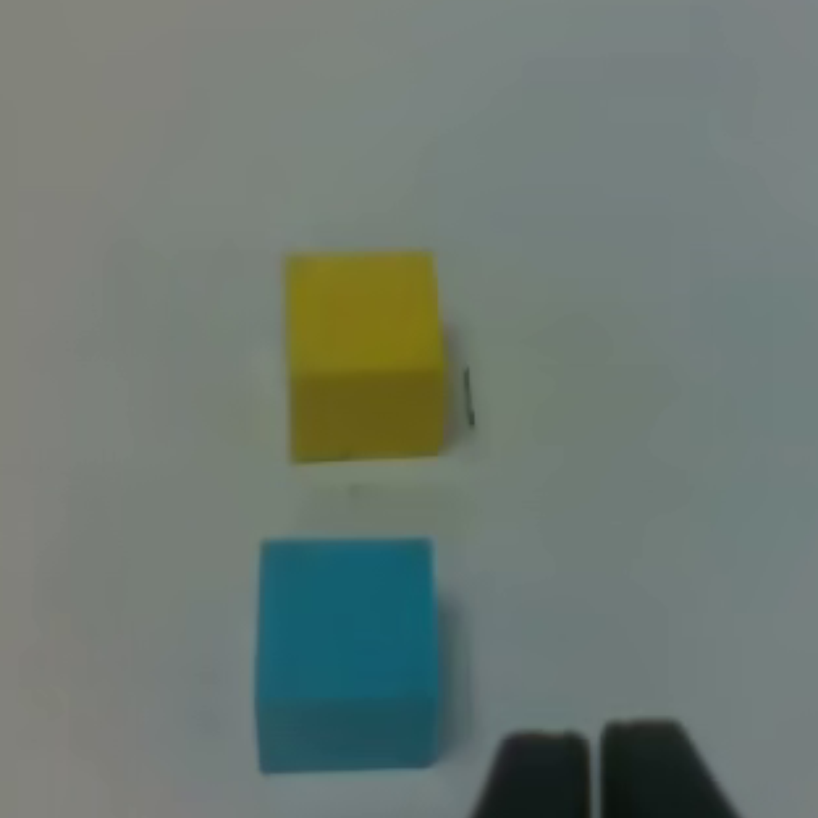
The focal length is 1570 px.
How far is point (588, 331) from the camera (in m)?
0.45
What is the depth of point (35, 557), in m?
0.39
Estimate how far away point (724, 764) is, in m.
0.37
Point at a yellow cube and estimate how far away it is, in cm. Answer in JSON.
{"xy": [368, 344], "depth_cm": 38.8}
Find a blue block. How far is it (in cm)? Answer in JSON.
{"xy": [350, 625], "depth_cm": 34.2}
